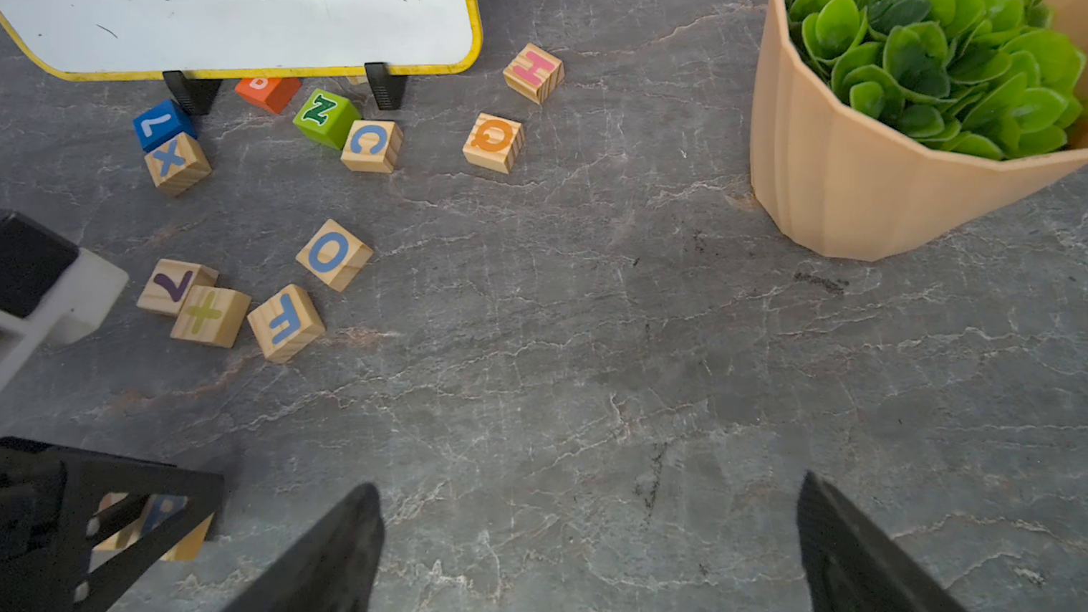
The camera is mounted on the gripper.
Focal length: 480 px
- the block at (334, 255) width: 3.4 centimetres
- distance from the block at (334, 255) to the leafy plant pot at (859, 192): 27.8 centimetres
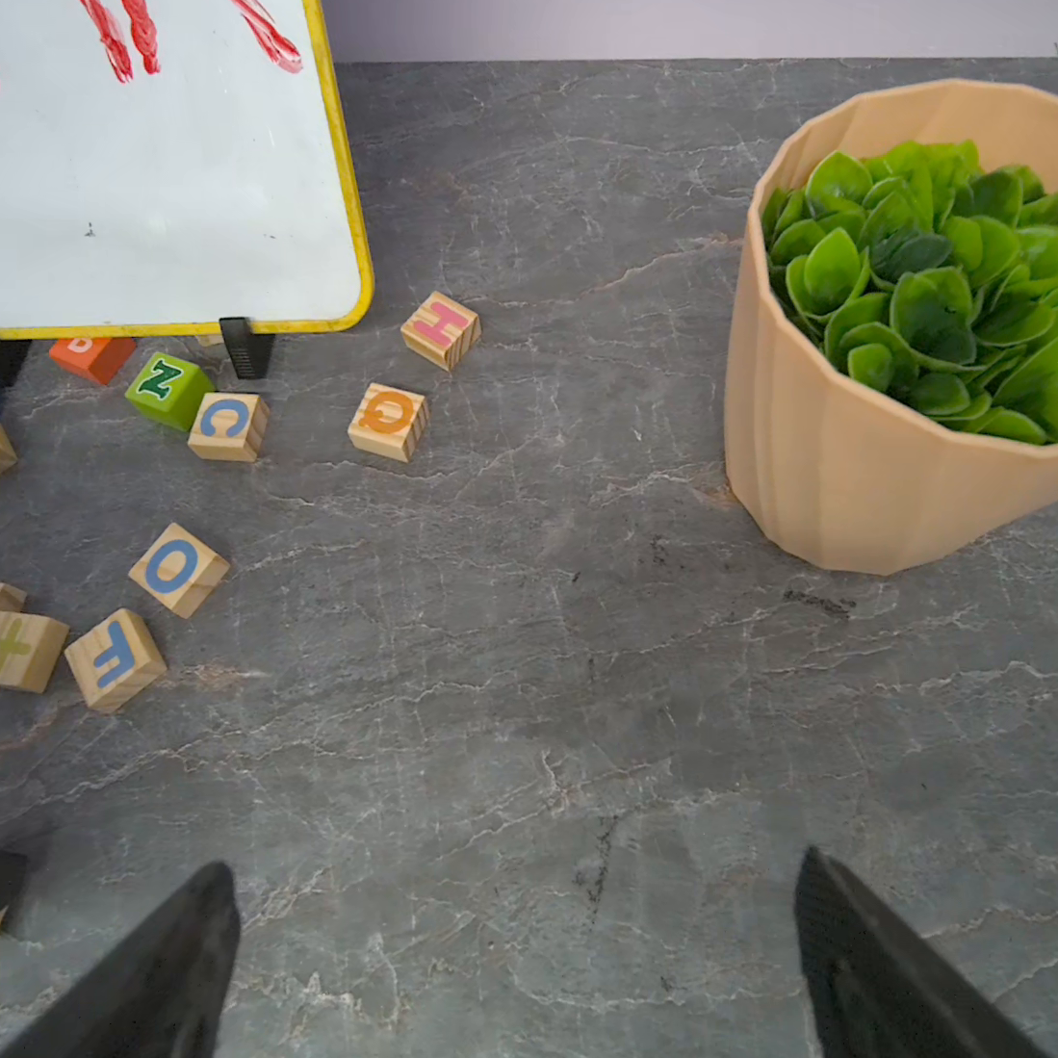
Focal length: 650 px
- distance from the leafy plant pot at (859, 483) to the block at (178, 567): 27.6 centimetres
